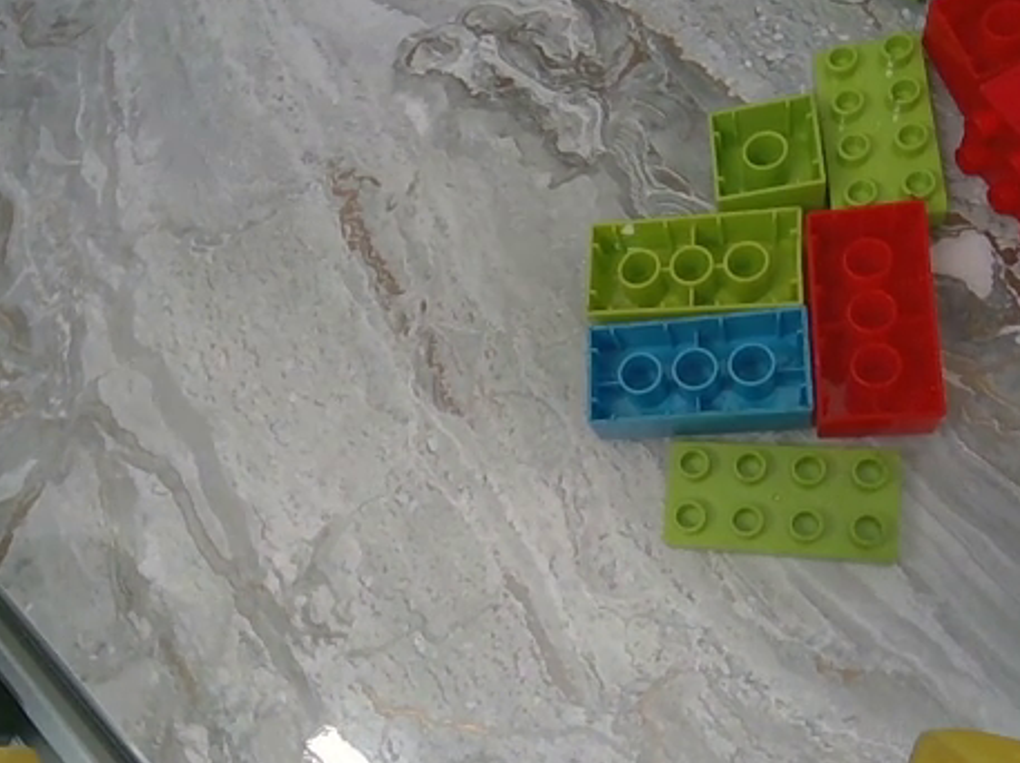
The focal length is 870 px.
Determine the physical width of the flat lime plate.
3.2 cm or so.

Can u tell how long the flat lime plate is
I'd put the flat lime plate at 6.4 cm.

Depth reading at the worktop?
Roughly 33.6 cm from the viewpoint.

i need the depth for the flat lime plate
24.9 cm or so.

